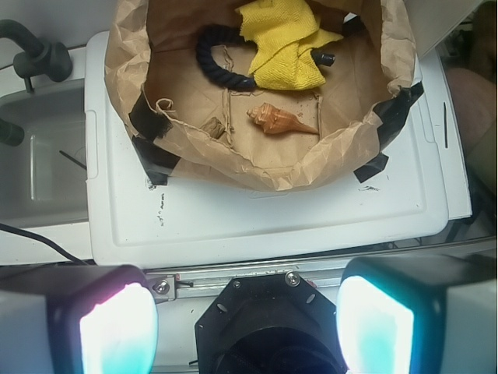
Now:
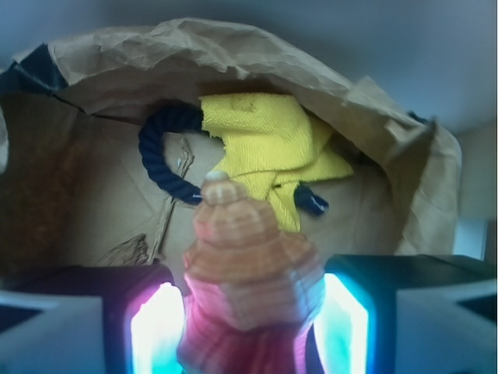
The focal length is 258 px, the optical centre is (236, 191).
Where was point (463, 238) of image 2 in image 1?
[425, 68]
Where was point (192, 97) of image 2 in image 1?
[223, 18]
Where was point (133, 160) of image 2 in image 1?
[191, 73]
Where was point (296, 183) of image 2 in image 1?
[310, 49]
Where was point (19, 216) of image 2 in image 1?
hidden
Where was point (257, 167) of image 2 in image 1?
[284, 43]
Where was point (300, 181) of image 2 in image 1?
[313, 48]
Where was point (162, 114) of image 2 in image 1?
[208, 32]
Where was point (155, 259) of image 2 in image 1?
[229, 130]
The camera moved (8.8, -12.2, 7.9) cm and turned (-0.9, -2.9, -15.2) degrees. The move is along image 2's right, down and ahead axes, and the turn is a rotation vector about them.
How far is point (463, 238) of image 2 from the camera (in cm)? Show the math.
Match in image 1: (425, 68)
Lens distortion: too large to triangulate
Depth ≈ 19.1 cm
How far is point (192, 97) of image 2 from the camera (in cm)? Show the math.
Match in image 1: (223, 18)
Lens distortion: too large to triangulate
Depth ≈ 19.9 cm
